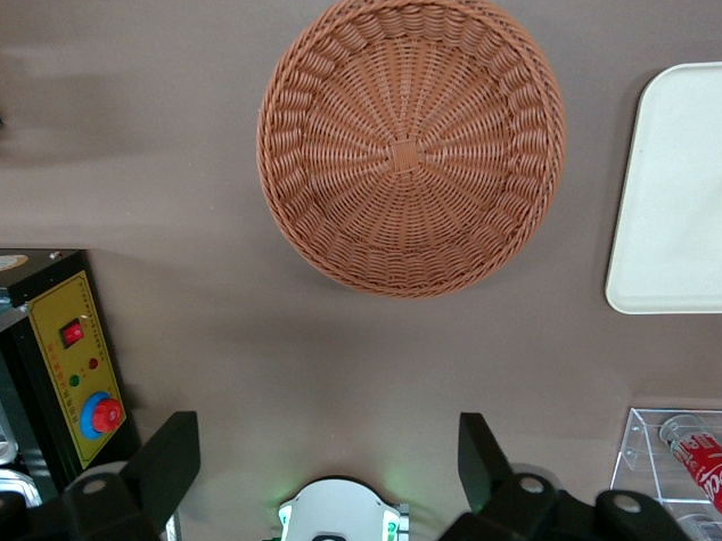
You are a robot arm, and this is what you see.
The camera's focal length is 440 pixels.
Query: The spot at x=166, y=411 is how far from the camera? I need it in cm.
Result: It's roughly 64.4 centimeters from the lens.
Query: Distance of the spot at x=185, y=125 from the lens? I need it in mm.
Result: Close to 486 millimeters.
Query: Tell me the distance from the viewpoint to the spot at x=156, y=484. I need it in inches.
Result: It's about 4.6 inches away.
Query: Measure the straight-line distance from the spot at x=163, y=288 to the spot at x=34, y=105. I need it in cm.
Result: 24.3 centimeters
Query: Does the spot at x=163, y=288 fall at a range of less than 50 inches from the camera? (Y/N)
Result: Y
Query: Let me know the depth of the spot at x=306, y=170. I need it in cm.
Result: The depth is 47.9 centimeters.
